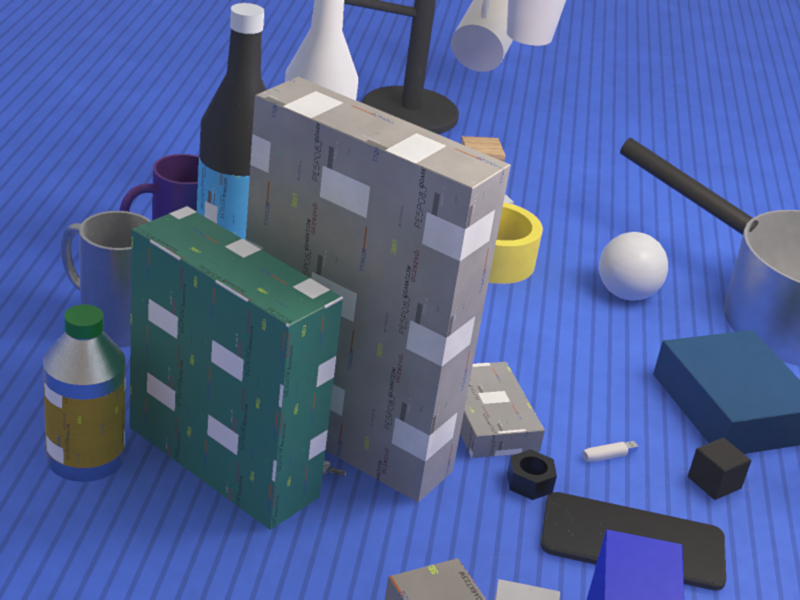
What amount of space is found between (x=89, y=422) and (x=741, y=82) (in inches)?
50.52

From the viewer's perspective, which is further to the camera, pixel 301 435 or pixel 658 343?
pixel 658 343

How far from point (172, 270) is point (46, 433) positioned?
18.3 centimetres

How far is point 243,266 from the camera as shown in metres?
1.007

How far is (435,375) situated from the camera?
1038 millimetres

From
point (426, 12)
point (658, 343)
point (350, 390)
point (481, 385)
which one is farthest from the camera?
point (426, 12)

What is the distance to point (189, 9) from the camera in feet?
6.425

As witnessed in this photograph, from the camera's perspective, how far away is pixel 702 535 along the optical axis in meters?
1.106

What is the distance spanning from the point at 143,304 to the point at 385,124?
0.246 m

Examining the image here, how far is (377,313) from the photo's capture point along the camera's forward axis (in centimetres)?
104.7

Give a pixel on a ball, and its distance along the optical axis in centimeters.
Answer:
[633, 266], 137.5 centimeters

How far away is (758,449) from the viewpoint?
1.222 m

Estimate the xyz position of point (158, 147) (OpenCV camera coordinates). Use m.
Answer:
(-0.292, -0.185, 1.583)

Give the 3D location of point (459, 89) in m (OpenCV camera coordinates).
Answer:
(0.083, -0.295, 1.834)

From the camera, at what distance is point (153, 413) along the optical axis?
111.0cm

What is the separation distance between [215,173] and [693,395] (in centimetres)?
50.1

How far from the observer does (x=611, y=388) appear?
4.205ft

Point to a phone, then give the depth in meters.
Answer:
[590,519], 1.106 meters

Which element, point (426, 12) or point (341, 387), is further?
point (426, 12)
